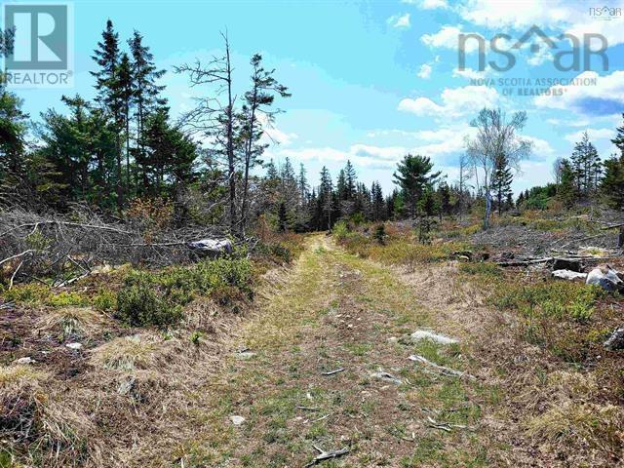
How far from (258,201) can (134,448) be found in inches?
635

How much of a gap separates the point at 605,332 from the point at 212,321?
6.96 m

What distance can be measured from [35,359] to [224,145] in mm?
12999

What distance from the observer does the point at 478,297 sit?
8742 millimetres

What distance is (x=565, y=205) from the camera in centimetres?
3872

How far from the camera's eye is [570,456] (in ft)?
11.8

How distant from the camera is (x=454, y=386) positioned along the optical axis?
5.37m

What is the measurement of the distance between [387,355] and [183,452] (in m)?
3.82

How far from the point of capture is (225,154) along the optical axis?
16.2m

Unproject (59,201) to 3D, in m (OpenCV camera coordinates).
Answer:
(-15.00, -1.94, 21.67)

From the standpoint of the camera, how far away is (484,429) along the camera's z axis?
4.30 m

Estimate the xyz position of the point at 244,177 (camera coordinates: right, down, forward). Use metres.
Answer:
(-3.35, -2.77, 18.02)

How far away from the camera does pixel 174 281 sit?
882 centimetres

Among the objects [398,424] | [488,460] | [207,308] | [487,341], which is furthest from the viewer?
[207,308]

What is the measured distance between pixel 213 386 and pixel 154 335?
1.43 metres

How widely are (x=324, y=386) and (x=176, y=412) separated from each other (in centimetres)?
209

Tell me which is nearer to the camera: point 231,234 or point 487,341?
point 487,341

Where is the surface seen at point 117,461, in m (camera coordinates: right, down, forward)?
(-1.95, 2.28, 3.65)

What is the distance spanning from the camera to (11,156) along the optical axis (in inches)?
811

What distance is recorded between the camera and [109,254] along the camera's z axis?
10.7 metres

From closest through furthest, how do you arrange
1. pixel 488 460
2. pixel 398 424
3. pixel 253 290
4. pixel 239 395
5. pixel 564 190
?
pixel 488 460 < pixel 398 424 < pixel 239 395 < pixel 253 290 < pixel 564 190

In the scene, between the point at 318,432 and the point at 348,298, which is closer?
the point at 318,432

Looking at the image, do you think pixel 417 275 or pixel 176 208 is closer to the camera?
pixel 417 275
